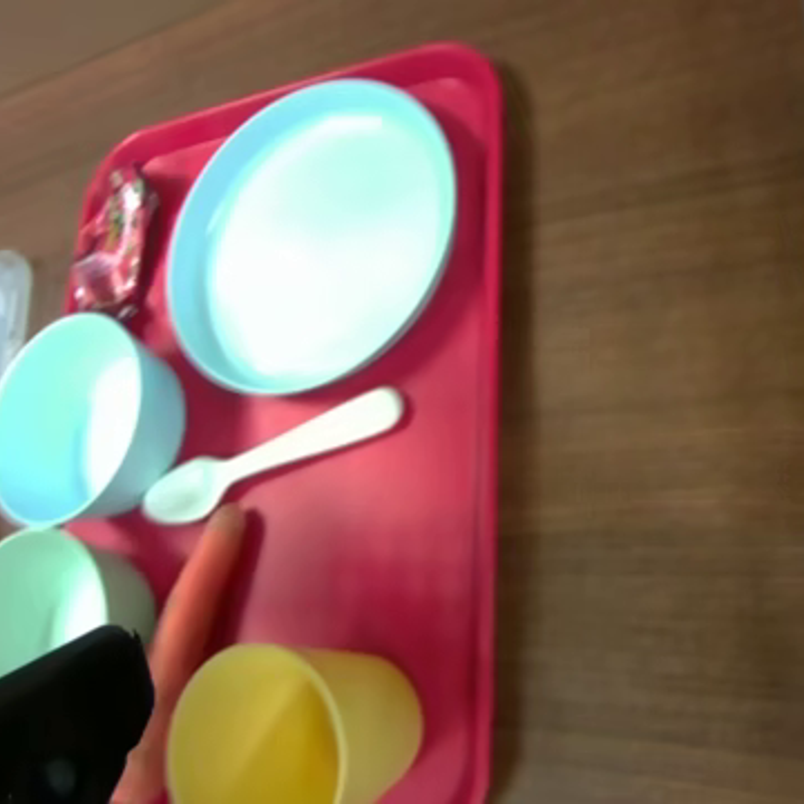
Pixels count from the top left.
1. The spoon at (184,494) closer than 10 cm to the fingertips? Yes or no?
no
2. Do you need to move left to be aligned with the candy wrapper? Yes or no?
yes
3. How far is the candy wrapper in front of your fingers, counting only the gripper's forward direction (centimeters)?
36.6
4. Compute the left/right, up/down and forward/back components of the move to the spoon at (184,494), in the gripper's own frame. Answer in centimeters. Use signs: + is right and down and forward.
-16.2, 13.7, 26.1
